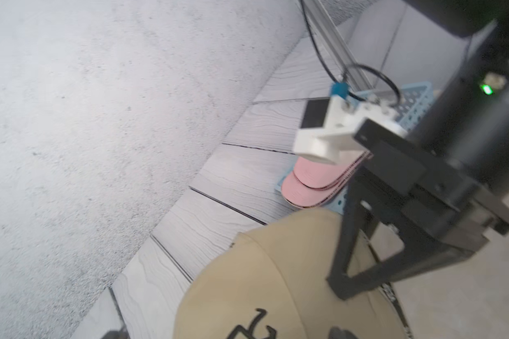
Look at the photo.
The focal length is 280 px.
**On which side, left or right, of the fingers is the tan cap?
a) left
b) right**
b)

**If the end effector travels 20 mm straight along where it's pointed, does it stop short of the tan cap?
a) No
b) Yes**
b)

